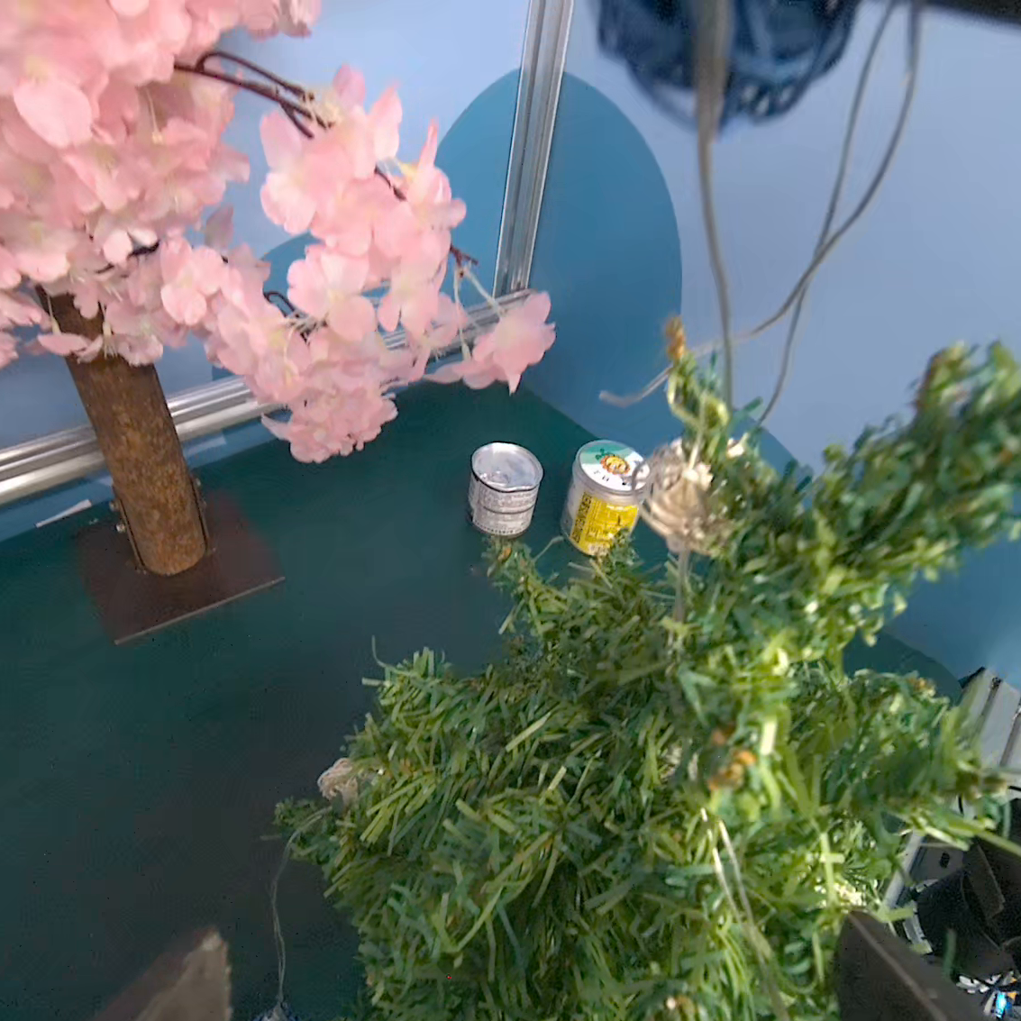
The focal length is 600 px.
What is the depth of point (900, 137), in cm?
50.7
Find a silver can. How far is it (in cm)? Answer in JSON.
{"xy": [505, 467], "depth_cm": 62.0}
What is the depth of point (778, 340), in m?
0.646
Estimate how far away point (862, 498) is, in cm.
10.8
